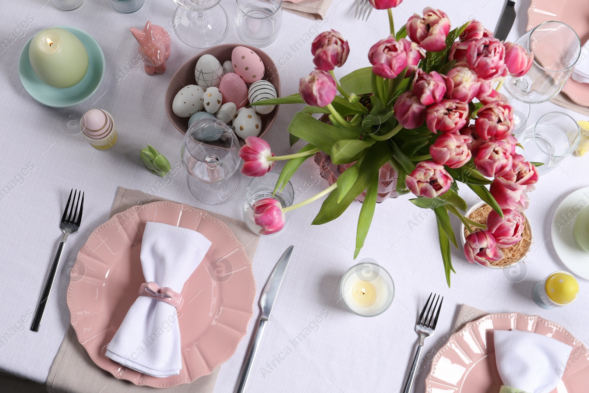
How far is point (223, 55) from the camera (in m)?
0.785
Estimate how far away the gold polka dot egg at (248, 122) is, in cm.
74.5
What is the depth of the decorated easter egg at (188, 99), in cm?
76.4
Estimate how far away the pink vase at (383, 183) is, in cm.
66.9
